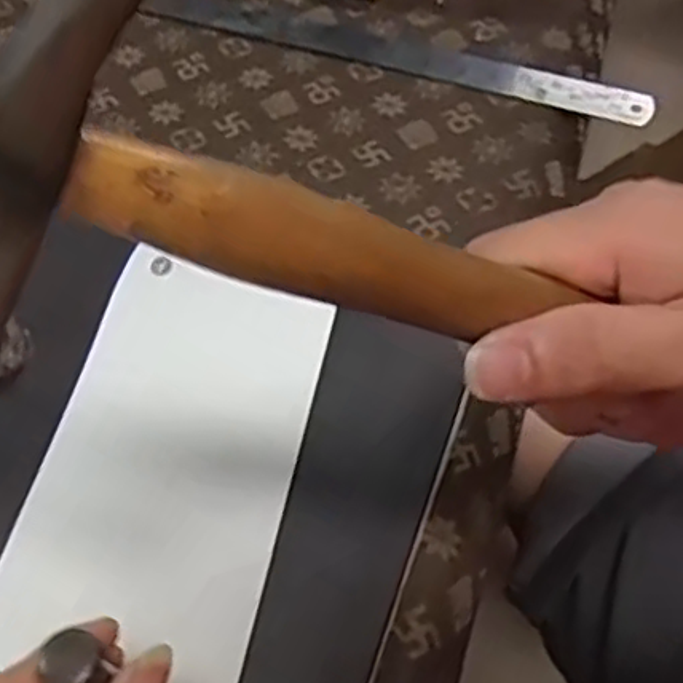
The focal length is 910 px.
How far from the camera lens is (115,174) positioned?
190 millimetres

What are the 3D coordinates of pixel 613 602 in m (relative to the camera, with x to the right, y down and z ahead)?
(0.158, 0.152, 0.531)

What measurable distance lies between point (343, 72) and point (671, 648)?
406 mm

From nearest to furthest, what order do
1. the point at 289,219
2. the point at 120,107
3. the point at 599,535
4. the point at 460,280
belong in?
the point at 289,219 < the point at 460,280 < the point at 599,535 < the point at 120,107

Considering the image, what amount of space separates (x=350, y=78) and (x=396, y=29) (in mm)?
59

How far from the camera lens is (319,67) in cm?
60.7

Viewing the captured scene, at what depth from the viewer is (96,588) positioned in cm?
38.6

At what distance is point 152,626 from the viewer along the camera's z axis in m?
0.381

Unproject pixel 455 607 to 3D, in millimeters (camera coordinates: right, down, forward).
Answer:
(52, 121, 410)

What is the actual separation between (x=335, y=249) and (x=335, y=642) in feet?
0.746

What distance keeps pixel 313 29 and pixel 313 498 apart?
1.163 feet

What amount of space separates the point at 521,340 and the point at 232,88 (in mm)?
415

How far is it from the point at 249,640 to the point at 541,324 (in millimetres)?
215

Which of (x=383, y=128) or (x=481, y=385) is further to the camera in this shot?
(x=383, y=128)

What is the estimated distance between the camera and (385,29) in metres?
0.634

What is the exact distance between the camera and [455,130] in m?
0.576

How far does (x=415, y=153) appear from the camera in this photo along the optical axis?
0.567m

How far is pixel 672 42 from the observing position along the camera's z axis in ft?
6.267

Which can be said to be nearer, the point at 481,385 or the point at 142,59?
the point at 481,385

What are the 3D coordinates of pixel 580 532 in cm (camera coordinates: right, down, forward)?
(14.2, 11.4, 54.5)

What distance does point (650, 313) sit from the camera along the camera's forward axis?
0.241m

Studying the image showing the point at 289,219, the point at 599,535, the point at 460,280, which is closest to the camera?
the point at 289,219

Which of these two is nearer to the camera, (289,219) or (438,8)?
(289,219)
